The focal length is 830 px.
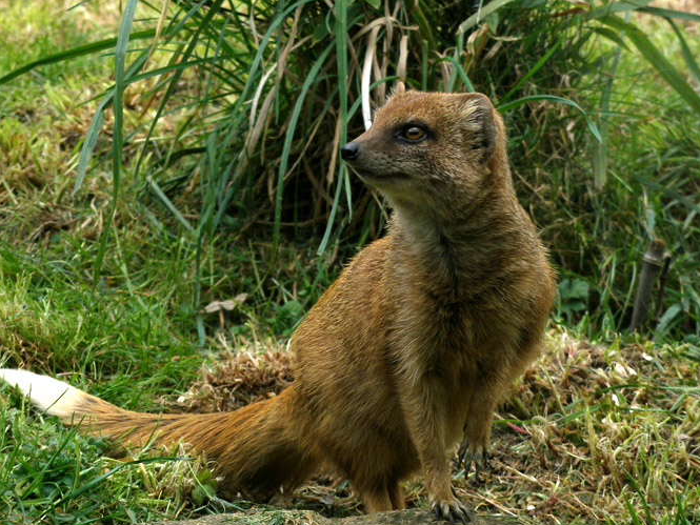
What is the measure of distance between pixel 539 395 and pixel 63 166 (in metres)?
2.84

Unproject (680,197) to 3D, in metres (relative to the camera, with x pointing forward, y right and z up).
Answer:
(4.70, 1.88, 0.37)

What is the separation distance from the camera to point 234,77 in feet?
14.6

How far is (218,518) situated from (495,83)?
2759mm

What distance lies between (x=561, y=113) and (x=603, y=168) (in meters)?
0.41

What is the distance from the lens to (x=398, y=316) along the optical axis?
9.09 feet

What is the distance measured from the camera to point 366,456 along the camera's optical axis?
3.05 m

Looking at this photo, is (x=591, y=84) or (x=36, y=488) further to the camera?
(x=591, y=84)

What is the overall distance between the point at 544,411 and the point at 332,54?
204 cm

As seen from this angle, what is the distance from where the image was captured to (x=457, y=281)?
8.91 feet

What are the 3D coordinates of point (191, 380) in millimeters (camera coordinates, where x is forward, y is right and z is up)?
(3807, -719, -534)

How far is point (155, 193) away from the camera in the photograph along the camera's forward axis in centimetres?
462

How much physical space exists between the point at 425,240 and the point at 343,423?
74 cm

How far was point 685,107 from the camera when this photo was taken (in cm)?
525

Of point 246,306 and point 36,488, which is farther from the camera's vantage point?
point 246,306

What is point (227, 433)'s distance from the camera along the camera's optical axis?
3.13 meters

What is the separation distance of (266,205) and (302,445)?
1.80 meters

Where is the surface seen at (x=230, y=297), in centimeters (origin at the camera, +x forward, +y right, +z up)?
(436, -62, -18)

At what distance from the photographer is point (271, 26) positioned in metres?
3.65

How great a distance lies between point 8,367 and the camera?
134 inches

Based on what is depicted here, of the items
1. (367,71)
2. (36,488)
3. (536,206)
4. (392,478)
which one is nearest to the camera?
(36,488)

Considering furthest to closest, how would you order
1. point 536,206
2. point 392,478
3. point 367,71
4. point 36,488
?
point 536,206 > point 367,71 > point 392,478 > point 36,488

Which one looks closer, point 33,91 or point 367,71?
point 367,71
